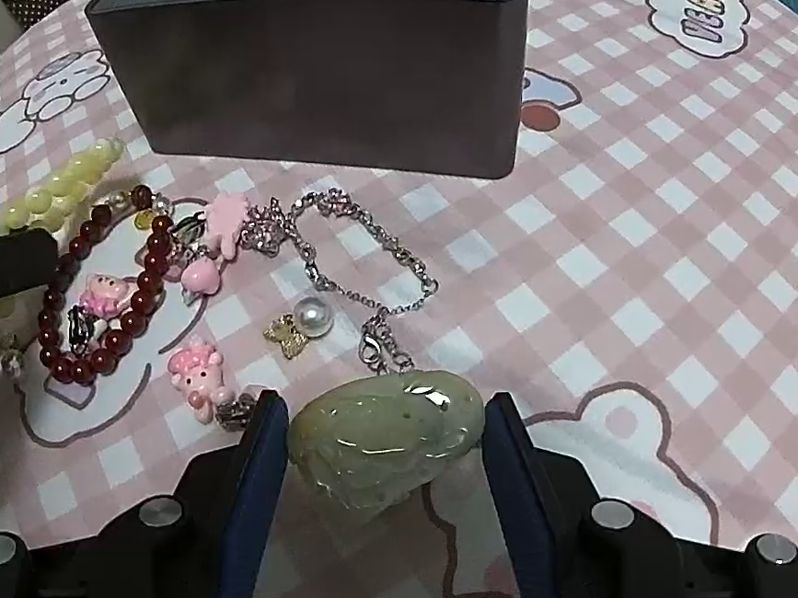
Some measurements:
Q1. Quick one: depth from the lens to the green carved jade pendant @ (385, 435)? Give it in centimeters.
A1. 11.7 centimeters

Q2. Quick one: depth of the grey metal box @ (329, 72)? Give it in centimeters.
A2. 16.2 centimeters

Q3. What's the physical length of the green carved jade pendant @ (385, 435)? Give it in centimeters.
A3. 4.2 centimeters

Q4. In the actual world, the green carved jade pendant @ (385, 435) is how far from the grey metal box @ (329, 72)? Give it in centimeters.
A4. 10.5 centimeters

